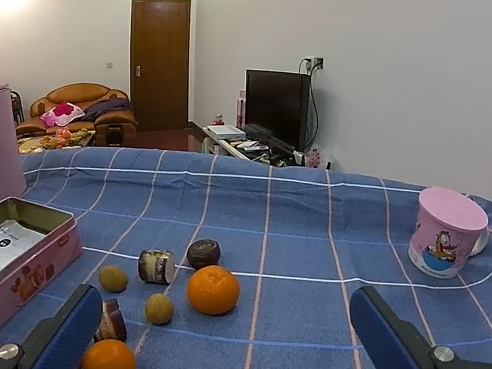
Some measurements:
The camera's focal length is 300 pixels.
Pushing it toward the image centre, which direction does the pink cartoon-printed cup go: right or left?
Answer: Left
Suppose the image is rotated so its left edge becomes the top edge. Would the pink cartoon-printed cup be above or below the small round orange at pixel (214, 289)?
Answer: Below
